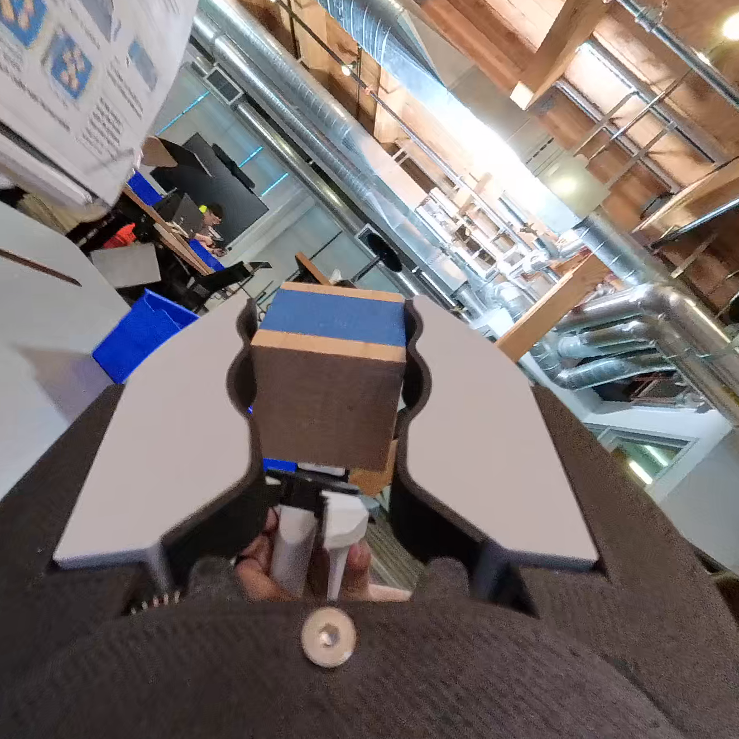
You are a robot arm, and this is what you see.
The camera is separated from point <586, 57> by two hundred eighty-one centimetres.
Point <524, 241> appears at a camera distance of four hundred thirty-eight centimetres.
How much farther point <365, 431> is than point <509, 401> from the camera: three centimetres.
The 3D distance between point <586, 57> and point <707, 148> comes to ninety-two centimetres.
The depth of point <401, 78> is two hundred ninety-three centimetres.
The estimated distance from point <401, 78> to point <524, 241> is two hundred six centimetres.
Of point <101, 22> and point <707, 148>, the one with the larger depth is point <707, 148>.
